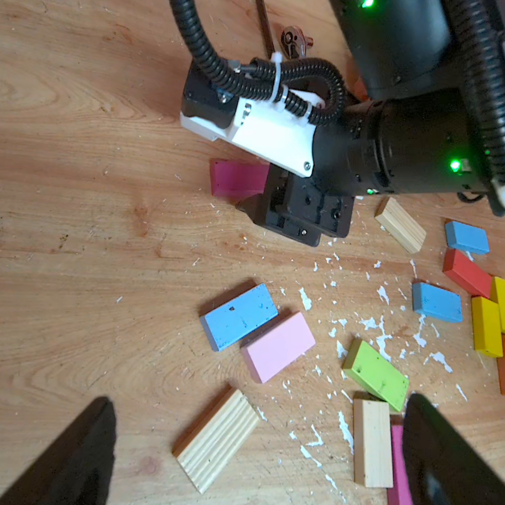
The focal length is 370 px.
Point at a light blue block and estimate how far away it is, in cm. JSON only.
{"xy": [250, 310], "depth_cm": 30.9}
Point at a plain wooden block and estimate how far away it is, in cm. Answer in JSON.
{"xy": [391, 215], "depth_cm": 41.8}
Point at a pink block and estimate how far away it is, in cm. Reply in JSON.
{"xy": [287, 340], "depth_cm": 31.3}
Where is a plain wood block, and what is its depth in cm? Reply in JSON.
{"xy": [372, 462], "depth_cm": 30.8}
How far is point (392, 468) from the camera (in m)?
0.32
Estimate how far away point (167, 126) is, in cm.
34.6
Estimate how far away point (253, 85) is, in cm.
19.5
